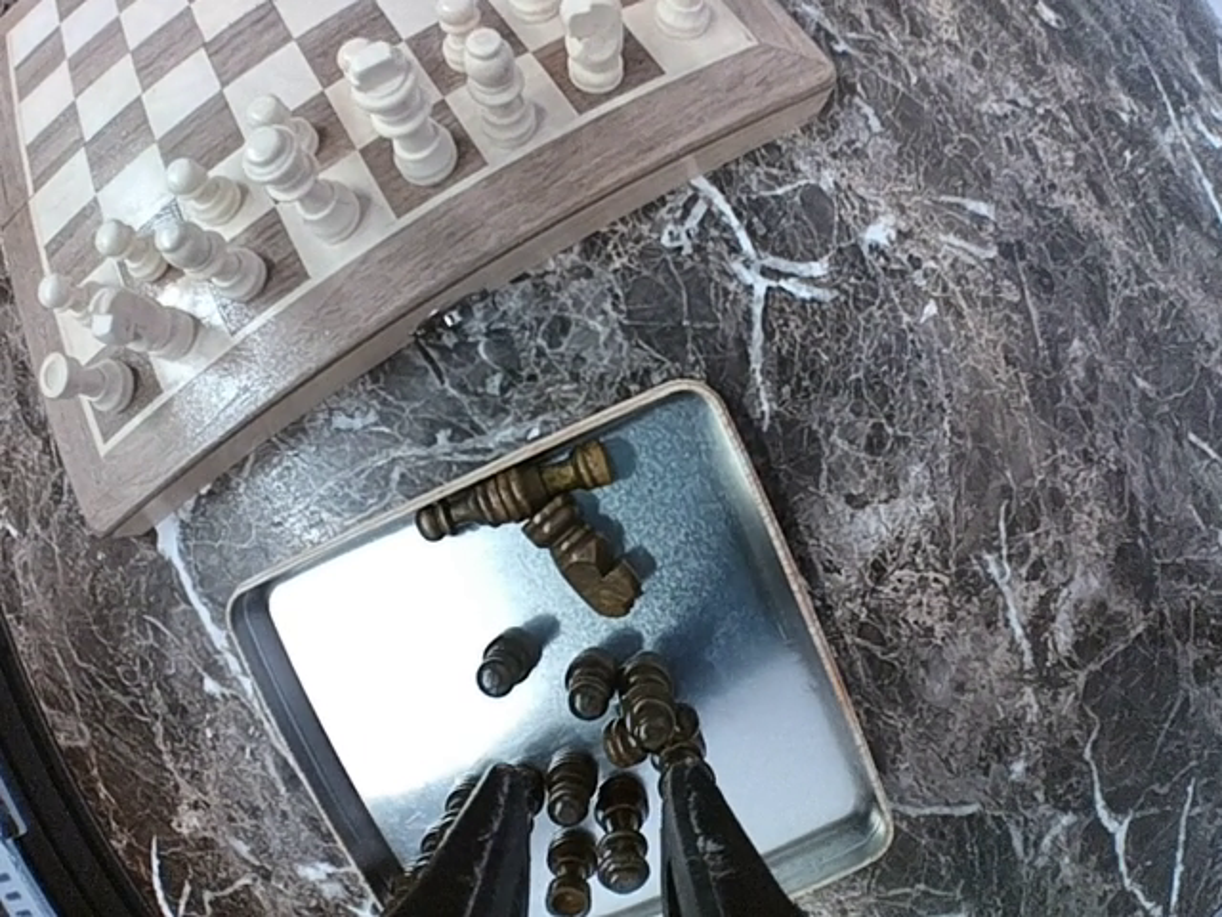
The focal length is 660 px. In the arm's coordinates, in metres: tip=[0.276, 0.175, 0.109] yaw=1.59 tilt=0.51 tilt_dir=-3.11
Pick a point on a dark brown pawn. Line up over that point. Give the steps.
Dark brown pawn: pixel (575, 768)
Spot straight below the gripper: (598, 655)
Gap right in the picture ≈ -0.007 m
Gap up in the picture ≈ -0.036 m
Picture right, in the arm's axes = (cos(yaw), sin(yaw)) = (cos(1.59), sin(1.59)) = (-0.019, 1.000)
Picture up, in the arm's axes = (-sin(yaw), cos(yaw)) = (-1.000, -0.019)
Move = gap right × picture right + gap up × picture up = -0.007 × (-0.019, 1.000) + (-0.036) × (-1.000, -0.019) = (0.036, -0.006) m
Goal = tip + move = (0.276, 0.175) + (0.036, -0.006) = (0.312, 0.169) m
Length of the move = √(0.036² + (-0.006)²) = 0.036 m
Lined up already (within 0.02 m)? 0.036 ≥ 0.02, so no
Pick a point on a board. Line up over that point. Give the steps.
Board: pixel (125, 86)
Spot straight below the gripper: (598, 655)
Gap right in the picture ≈ -0.180 m
Gap up in the picture ≈ 0.201 m
Picture right, in the arm's axes = (cos(yaw), sin(yaw)) = (cos(1.59), sin(1.59)) = (-0.019, 1.000)
Picture up, in the arm's axes = (-sin(yaw), cos(yaw)) = (-1.000, -0.019)
Move = gap right × picture right + gap up × picture up = -0.180 × (-0.019, 1.000) + 0.201 × (-1.000, -0.019) = (-0.198, -0.184) m
Goal = tip + move = (0.276, 0.175) + (-0.198, -0.184) = (0.078, -0.009) m
Length of the move = √((-0.198)² + (-0.184)²) = 0.270 m
Lined up already (within 0.02 m)? 0.270 ≥ 0.02, so no
